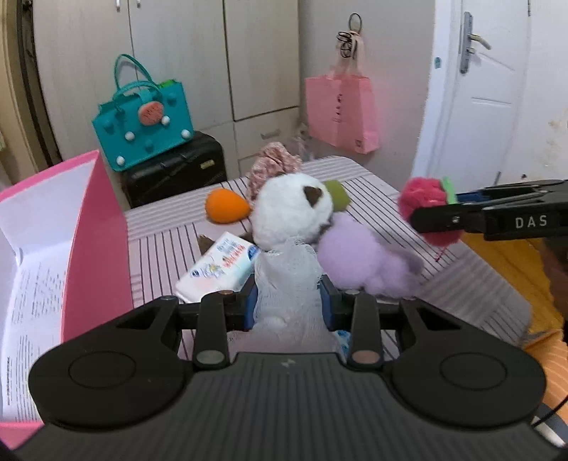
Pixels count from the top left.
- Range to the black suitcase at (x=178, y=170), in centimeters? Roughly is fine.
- 77 centimeters
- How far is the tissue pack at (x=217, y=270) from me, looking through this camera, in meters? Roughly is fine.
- 0.22 meters
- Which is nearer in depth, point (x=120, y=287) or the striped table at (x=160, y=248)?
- Point (x=120, y=287)
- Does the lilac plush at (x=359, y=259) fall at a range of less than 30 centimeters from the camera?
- Yes
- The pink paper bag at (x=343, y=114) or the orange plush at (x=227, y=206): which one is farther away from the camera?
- The pink paper bag
